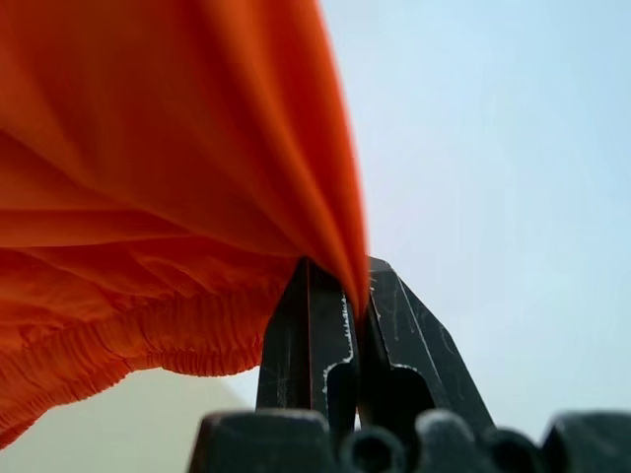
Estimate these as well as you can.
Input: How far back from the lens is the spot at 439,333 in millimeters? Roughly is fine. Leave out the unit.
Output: 67
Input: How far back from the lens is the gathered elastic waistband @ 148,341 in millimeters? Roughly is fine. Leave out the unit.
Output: 124
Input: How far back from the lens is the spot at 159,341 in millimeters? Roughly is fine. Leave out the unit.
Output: 123
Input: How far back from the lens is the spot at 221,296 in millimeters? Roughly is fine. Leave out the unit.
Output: 112
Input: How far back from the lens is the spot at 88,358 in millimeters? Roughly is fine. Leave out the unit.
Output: 130
